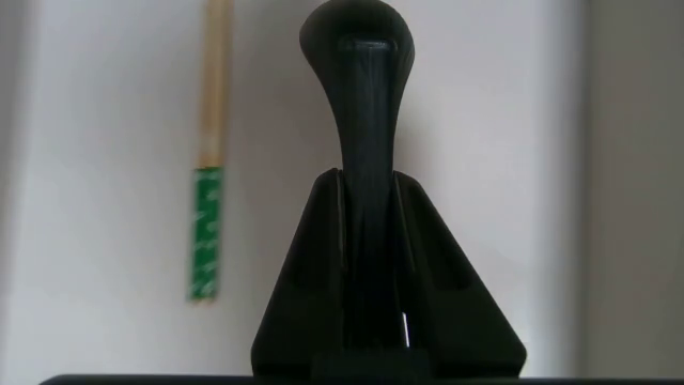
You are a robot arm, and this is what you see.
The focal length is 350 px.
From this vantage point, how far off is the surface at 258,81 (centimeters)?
22.1 centimeters
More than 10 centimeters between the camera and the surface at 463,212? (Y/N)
Y
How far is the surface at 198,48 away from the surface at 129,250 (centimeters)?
13.4 centimeters
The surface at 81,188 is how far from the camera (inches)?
8.4 inches
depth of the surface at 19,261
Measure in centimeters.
21.0 centimeters
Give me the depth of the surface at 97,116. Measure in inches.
8.4 inches
